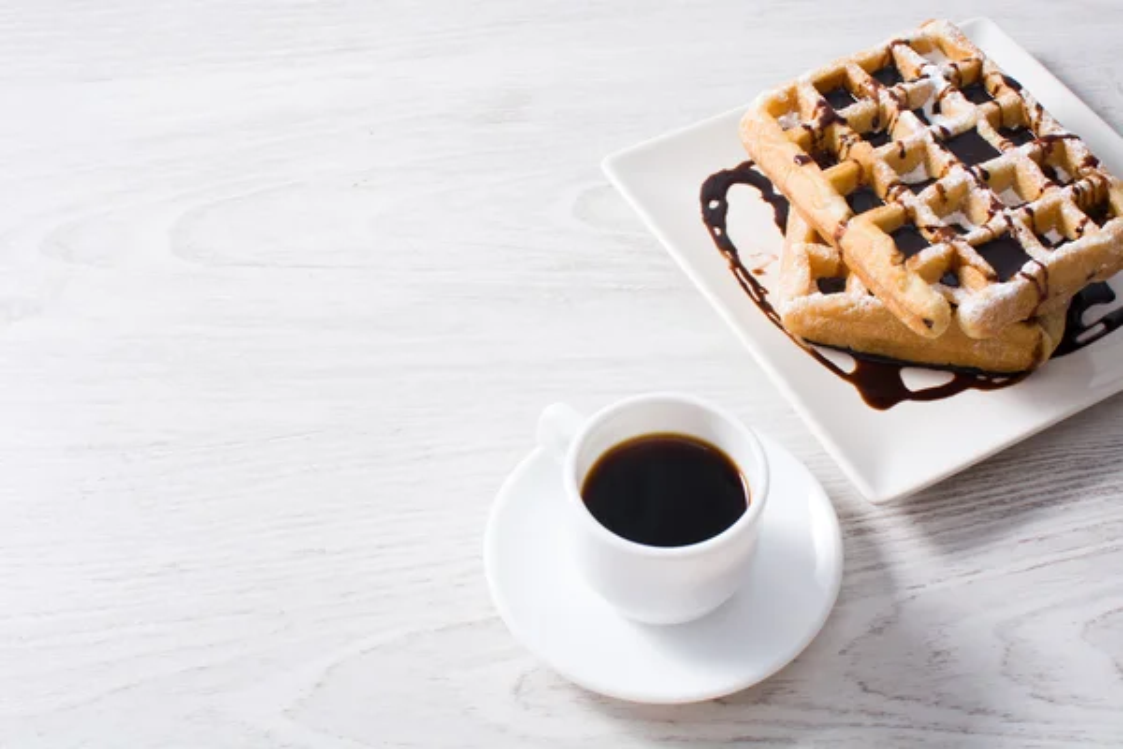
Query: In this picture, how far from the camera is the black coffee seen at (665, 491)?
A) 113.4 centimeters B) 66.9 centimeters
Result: B) 66.9 centimeters
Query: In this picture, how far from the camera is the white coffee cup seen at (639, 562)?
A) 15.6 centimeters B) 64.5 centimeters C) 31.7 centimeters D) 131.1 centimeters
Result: B) 64.5 centimeters
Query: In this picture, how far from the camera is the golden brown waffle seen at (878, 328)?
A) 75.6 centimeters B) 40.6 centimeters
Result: A) 75.6 centimeters
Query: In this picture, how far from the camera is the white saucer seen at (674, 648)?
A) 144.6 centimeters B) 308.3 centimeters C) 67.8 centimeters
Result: C) 67.8 centimeters
